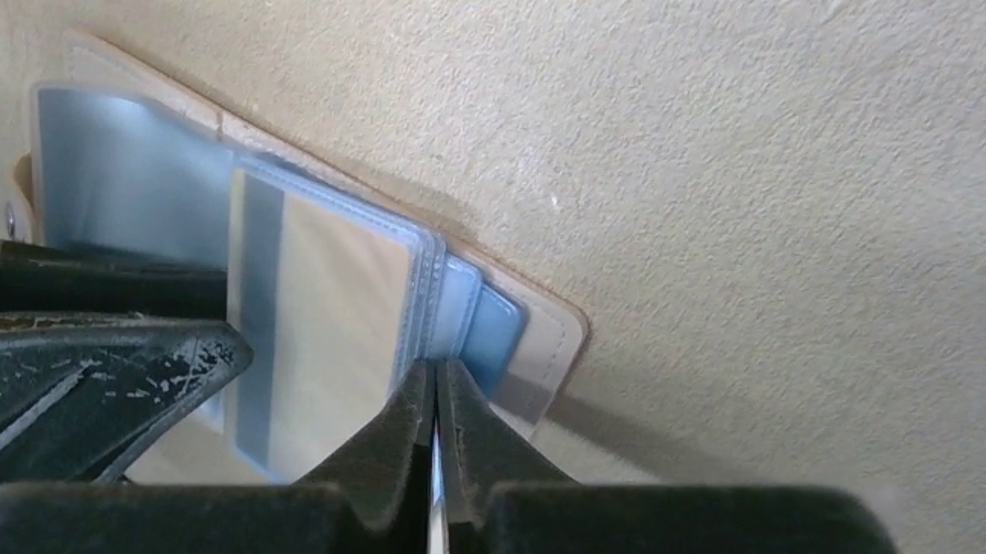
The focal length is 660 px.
Measured against the claw, the credit card located at column 337, row 323 lies left.
For the fingertips to be even with the credit card located at column 337, row 323, the arm must advance 1.6 centimetres.
